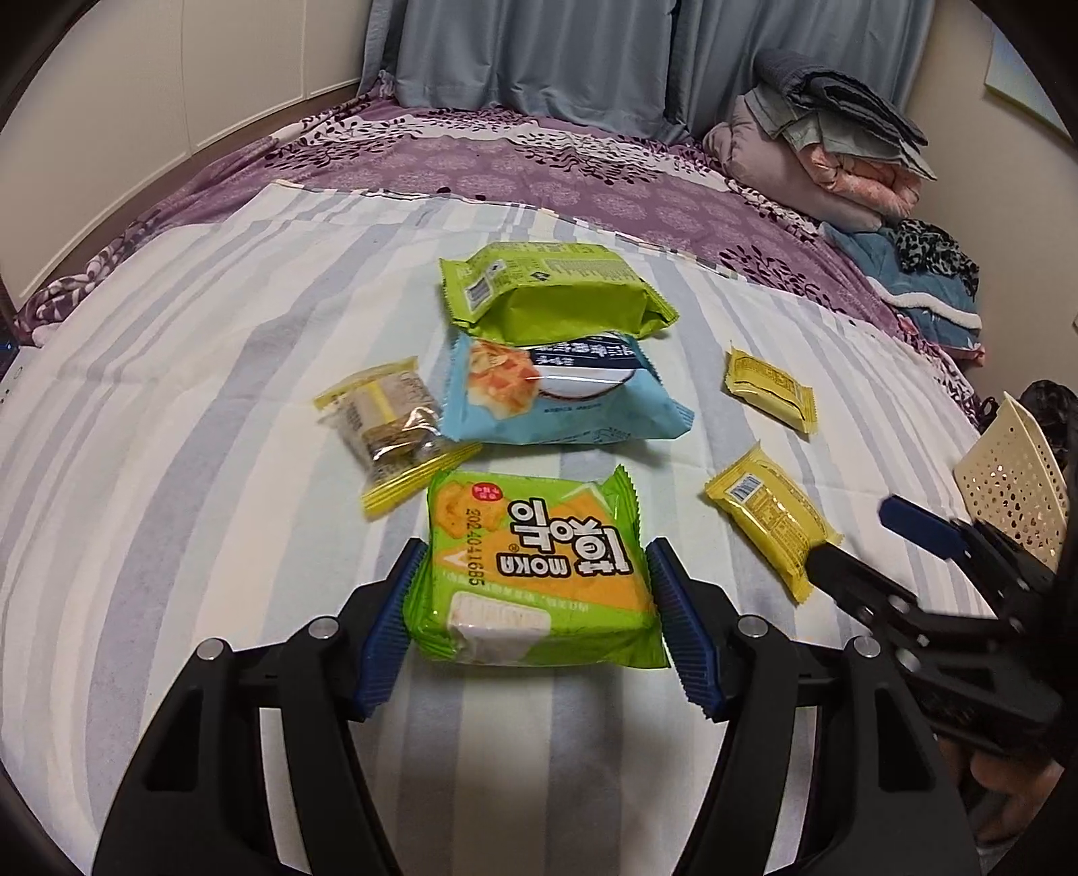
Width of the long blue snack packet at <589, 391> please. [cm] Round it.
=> 5 cm
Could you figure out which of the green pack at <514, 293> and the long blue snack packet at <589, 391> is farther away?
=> The green pack
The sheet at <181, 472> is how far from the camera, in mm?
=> 147 mm
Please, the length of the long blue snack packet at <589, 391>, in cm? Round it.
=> 9 cm
